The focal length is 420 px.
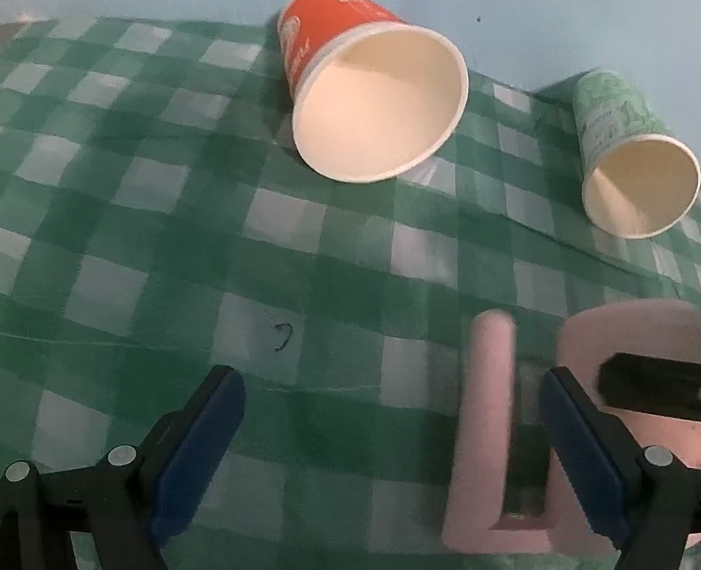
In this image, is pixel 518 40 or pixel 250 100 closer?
pixel 250 100

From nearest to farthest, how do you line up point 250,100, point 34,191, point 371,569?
point 371,569, point 34,191, point 250,100

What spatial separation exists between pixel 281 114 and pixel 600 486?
0.225 m

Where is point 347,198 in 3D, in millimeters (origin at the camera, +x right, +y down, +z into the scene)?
(-2, -43, 205)

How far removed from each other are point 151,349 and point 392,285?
10.9 cm

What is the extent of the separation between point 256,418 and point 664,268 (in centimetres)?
30.0

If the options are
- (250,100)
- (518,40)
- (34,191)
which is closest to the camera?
(34,191)

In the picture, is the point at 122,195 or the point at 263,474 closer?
the point at 263,474

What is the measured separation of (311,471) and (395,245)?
0.362ft

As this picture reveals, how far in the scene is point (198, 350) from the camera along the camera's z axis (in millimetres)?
155

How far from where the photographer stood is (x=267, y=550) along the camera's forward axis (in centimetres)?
12.8

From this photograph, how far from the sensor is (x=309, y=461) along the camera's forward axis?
0.483ft

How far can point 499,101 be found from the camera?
28.1 cm

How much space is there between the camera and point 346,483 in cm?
14.7

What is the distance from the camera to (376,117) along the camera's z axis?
20.8 cm

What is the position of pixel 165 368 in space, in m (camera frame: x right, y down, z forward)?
(-0.072, 0.033, 0.148)

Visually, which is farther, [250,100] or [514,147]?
[514,147]

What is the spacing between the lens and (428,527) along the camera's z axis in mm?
145

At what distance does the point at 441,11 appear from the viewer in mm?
246

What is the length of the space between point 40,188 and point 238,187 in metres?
0.107

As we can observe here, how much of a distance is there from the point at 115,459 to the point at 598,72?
1.245ft

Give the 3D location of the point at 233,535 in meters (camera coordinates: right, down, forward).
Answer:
(-0.044, 0.092, 0.128)

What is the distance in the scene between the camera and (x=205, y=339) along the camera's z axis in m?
0.157
